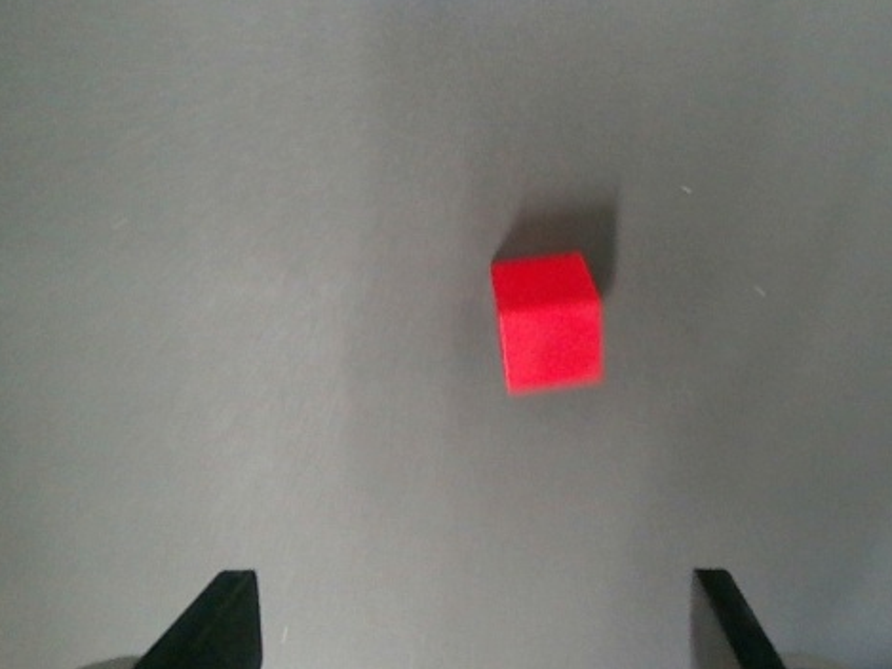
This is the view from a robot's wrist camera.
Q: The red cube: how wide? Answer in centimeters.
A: 3.5 centimeters
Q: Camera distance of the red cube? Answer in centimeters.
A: 24.6 centimeters
